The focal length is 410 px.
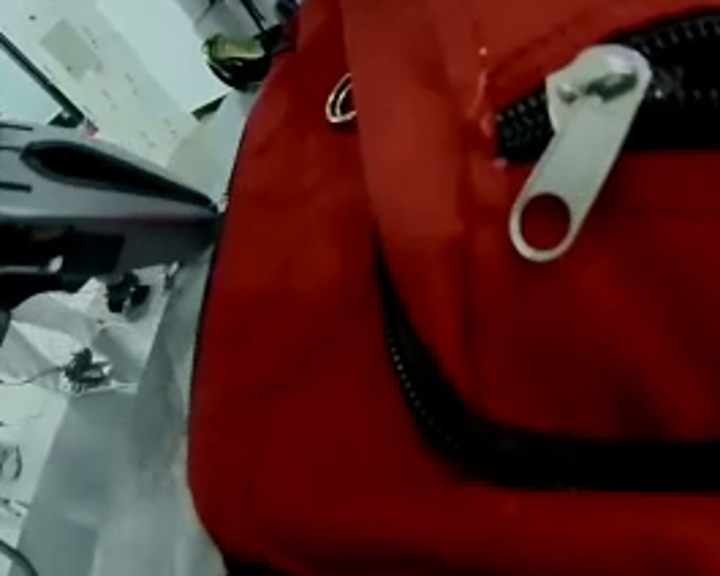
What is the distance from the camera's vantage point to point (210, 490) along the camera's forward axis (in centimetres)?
10.1

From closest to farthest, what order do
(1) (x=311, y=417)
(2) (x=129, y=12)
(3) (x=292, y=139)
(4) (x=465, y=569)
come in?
(4) (x=465, y=569), (1) (x=311, y=417), (3) (x=292, y=139), (2) (x=129, y=12)

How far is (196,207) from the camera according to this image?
0.18 metres

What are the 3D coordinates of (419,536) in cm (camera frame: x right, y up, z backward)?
(1.2, -4.3, -6.5)

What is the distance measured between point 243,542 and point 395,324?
7.4 centimetres

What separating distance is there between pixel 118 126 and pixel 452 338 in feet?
11.70

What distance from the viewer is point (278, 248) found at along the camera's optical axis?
148 mm

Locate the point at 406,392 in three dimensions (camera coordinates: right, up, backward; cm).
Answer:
(1.1, -2.3, -9.1)

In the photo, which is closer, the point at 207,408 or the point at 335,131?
the point at 207,408

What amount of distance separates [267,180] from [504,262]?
11.6 cm

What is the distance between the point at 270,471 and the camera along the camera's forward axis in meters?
0.09

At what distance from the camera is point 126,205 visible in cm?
14.7

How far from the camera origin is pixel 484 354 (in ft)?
0.26

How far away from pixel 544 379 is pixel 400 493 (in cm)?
3.5

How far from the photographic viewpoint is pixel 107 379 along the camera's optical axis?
4.730ft

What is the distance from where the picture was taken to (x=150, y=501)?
0.428 feet

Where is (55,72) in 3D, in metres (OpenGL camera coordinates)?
(-2.116, 1.709, -2.452)

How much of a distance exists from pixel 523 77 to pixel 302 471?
9.6cm

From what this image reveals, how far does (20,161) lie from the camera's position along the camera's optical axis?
5.07 inches

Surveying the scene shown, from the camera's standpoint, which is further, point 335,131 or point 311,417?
point 335,131

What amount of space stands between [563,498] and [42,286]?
0.19 metres

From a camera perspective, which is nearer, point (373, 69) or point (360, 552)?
point (360, 552)

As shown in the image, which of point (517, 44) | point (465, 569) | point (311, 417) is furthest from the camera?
point (311, 417)
